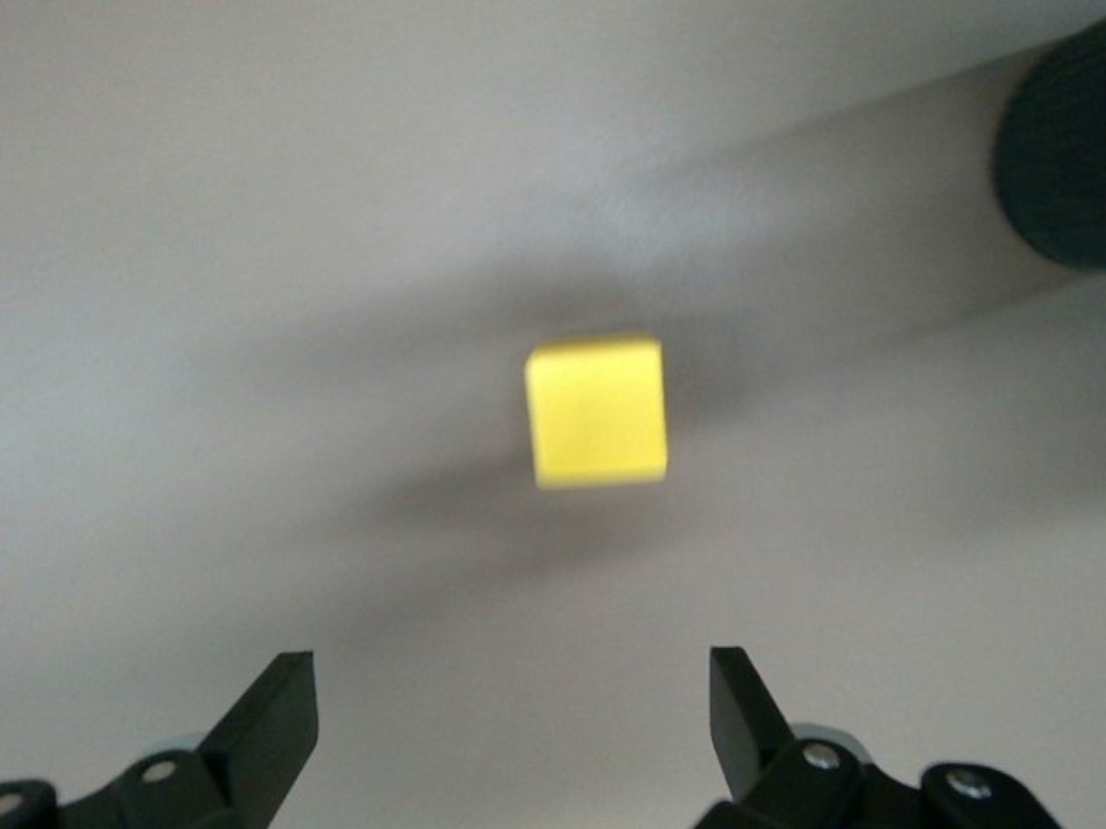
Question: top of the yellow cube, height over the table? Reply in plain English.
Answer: Its top is 50 millimetres up.

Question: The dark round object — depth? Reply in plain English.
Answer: Estimated at 242 millimetres.

